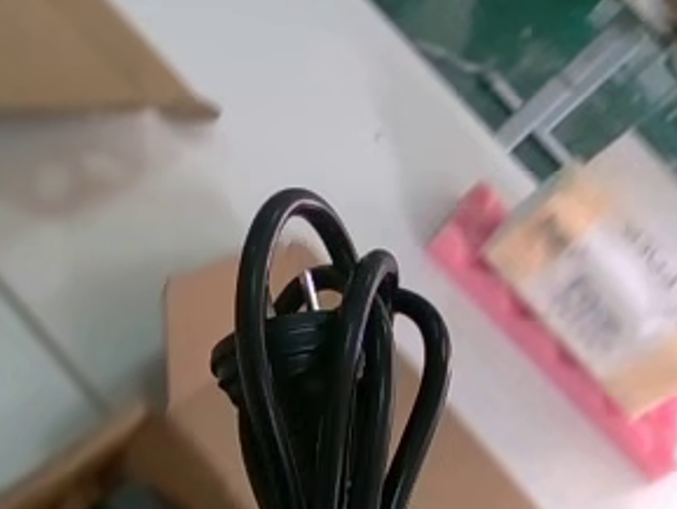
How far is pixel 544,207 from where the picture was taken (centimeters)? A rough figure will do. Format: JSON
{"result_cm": 60}
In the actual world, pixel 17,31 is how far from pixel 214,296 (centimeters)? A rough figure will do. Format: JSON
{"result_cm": 19}
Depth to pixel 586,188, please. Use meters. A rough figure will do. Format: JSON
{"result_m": 0.61}
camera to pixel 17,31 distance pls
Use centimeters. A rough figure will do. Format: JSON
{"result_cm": 48}
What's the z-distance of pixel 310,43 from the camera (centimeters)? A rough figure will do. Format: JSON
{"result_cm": 75}
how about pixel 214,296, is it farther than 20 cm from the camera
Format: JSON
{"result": true}
